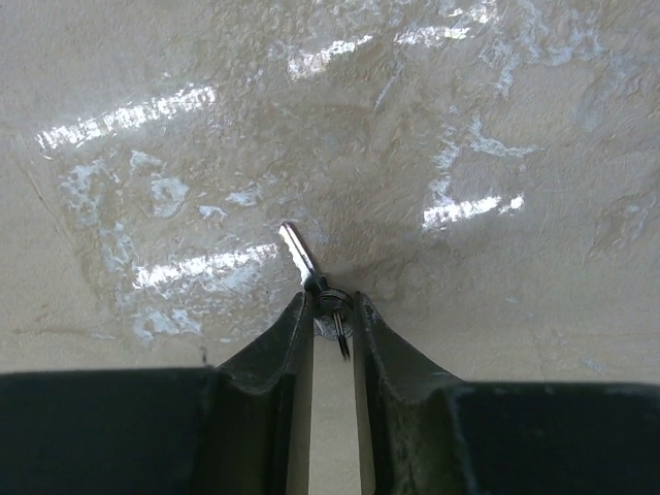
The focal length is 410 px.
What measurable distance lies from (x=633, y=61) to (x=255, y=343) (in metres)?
0.132

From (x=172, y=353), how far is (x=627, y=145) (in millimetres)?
182

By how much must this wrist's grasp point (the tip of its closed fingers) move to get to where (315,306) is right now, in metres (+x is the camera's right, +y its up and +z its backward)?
(-0.007, -0.002, -0.002)

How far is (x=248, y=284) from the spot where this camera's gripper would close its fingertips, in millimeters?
34

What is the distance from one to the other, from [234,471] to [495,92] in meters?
0.122

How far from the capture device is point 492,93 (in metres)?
0.123

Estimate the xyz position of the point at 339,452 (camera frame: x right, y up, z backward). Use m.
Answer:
(0.001, -0.090, -0.183)

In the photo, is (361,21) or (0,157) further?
(0,157)

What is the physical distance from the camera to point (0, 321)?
0.555 feet

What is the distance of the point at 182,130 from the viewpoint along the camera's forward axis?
134mm

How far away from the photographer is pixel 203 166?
13.8 centimetres

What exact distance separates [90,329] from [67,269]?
2.7 cm

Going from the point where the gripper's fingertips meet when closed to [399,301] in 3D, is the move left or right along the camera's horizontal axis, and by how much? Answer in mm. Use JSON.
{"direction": "right", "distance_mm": 24}

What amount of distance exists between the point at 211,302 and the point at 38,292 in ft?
0.237

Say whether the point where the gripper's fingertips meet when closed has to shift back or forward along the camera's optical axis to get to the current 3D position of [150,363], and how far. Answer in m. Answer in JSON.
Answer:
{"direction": "forward", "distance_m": 0.022}

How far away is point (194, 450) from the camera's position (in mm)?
32

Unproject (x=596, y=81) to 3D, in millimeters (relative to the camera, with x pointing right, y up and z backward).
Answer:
(77, 51, -119)

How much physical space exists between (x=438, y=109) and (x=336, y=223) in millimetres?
49

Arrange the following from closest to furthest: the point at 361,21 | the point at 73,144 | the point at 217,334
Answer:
the point at 361,21 < the point at 73,144 < the point at 217,334

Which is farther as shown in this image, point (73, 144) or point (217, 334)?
point (217, 334)

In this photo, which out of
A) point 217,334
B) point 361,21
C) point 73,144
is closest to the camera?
point 361,21

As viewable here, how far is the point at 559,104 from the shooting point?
0.401 feet

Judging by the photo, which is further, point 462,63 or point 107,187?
point 107,187

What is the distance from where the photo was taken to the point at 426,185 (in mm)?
135

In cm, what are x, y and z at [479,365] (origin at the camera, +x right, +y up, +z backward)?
(5.6, -4.4, -16.0)

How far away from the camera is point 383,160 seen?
0.435 feet

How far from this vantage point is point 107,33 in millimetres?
124
